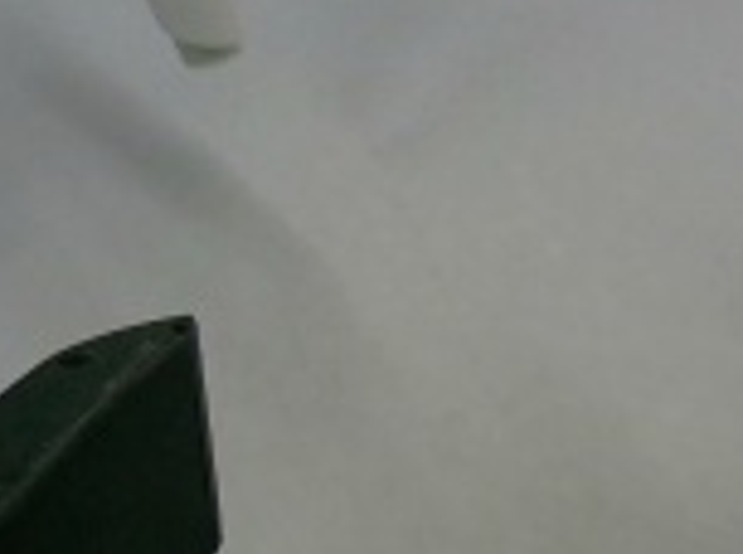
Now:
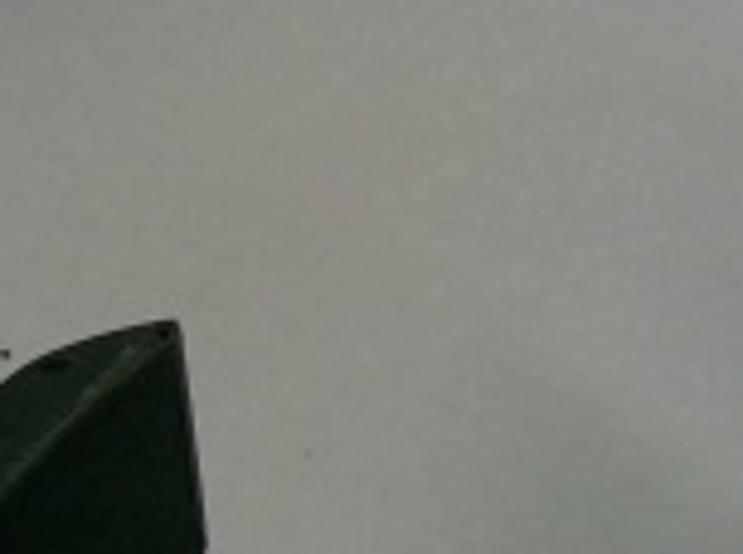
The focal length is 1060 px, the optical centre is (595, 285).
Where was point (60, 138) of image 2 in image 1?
[302, 433]
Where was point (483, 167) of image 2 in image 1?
out of view
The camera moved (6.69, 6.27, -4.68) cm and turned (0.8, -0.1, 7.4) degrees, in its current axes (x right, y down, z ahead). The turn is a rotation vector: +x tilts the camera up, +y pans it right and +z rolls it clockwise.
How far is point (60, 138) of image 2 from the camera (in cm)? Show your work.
In image 1: (302, 433)
Lens distortion: small
With the camera's turn undone = (302, 433) rotated by (-0.8, 0.1, -7.4) degrees = (326, 484)
Disparity in y = 484 - 138 = 346 px
Pixels from centre = 484 - 285 = 199 px
Depth = (focal length * move down - pixels from centre * move ahead) / disparity = (1060 * 6.27 - 199 * (-4.68)) / 346 = (6646.2 - (-931.32)) / 346 = 7577.52 / 346 = 21.9 cm
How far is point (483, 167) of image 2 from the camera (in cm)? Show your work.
In image 1: out of view, so can't triangulate
Estimated depth ≈ 19.0 cm
